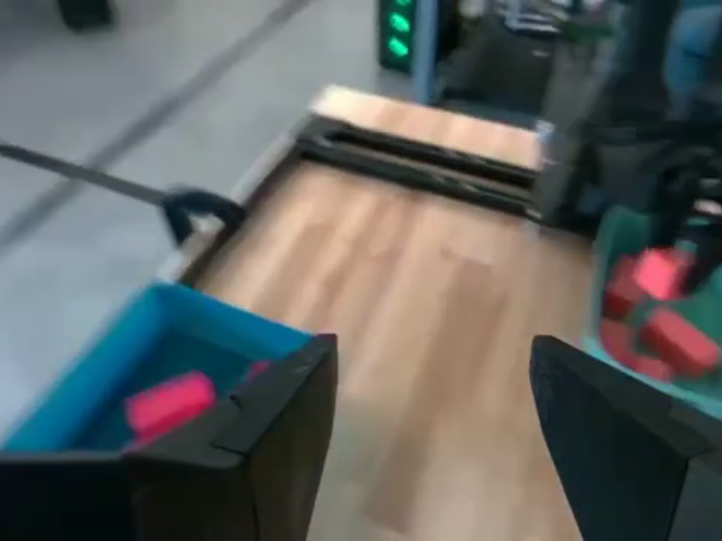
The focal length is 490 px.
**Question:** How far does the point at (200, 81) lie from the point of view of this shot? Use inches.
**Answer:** 97.6 inches

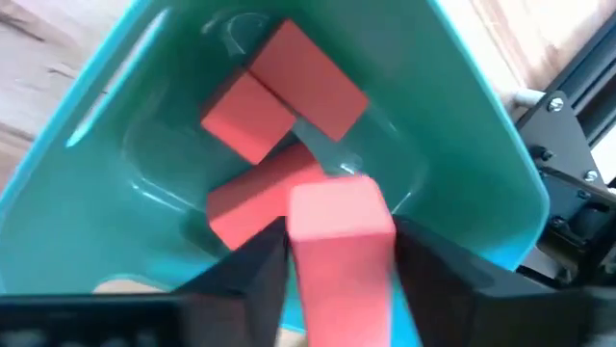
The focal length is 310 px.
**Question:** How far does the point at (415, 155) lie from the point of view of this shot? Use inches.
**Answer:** 8.2 inches

